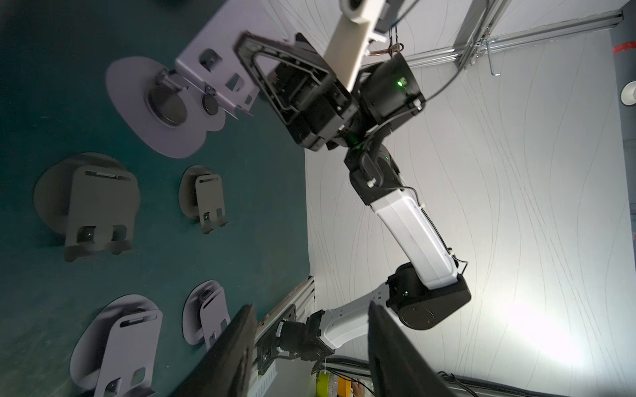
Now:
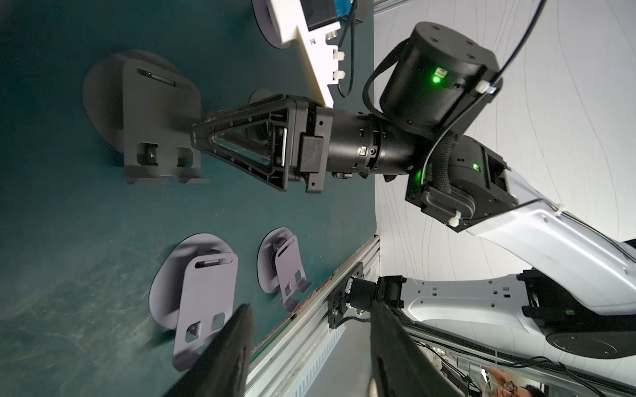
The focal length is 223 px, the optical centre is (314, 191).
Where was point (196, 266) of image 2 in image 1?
[121, 325]
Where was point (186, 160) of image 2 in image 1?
[119, 233]
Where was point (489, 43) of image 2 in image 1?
hidden
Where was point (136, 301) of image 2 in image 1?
[57, 365]
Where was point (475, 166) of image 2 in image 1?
moved
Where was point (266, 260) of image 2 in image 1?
[191, 313]
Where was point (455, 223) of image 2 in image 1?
moved
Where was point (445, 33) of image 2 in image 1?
moved
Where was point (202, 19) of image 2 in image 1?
[145, 121]
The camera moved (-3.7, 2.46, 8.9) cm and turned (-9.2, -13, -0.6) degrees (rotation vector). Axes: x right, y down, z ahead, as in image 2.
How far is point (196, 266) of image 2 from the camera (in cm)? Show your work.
Same point in image 1: (121, 325)
Lens distortion: small, but non-square pixels can throw off triangulation
Depth by eye ≈ 20.1 cm
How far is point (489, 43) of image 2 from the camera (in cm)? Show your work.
Same point in image 1: hidden, so can't triangulate
Depth by eye ≈ 59.9 cm
